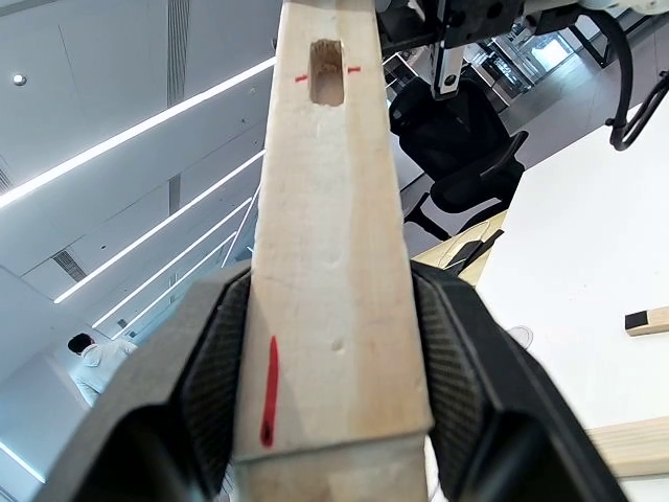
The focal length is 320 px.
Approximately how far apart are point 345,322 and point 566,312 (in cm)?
50.8

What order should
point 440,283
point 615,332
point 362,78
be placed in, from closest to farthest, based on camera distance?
point 440,283 < point 362,78 < point 615,332

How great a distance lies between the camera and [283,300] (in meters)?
0.07

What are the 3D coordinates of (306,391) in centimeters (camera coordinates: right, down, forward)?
(-0.5, 2.8, 6.7)

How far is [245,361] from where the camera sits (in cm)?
7.0

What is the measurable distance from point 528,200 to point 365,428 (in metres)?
0.92

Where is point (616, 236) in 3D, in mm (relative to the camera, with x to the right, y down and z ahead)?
(436, -33, 486)

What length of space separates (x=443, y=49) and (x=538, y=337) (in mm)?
417

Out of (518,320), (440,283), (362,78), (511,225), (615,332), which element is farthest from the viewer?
(511,225)

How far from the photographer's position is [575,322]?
428 mm

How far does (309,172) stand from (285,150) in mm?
11

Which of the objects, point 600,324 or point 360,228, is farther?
point 600,324

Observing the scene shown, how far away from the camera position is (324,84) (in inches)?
4.31

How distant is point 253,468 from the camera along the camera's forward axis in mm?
64

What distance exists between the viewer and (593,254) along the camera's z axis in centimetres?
49.5

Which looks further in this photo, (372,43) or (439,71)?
(439,71)

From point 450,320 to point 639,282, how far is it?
49.2cm

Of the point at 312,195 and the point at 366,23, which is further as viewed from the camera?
the point at 366,23

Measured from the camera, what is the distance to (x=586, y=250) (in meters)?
0.51

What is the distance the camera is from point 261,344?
0.234 feet

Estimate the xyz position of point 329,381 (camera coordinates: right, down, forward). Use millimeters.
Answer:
(-1, 26, 67)

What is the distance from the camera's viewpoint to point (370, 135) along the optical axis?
0.10 metres

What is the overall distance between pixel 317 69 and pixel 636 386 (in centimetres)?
41.4
